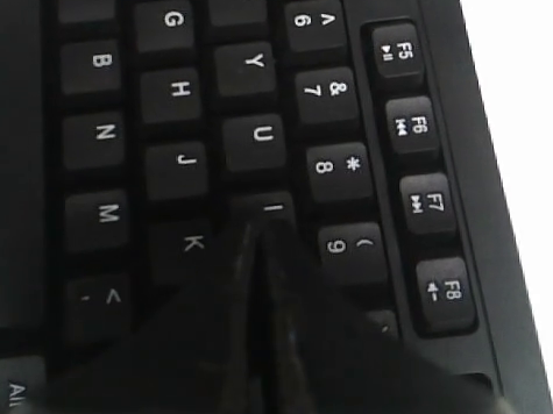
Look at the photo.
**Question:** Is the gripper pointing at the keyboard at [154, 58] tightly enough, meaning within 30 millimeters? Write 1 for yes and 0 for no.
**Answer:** 0

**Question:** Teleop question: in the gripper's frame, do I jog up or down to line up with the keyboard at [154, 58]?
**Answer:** up

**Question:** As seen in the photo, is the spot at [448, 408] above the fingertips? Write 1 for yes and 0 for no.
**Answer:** 0

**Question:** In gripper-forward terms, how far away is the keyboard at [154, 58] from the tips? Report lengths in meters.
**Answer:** 0.039 meters

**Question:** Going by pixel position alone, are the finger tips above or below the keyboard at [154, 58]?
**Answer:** below

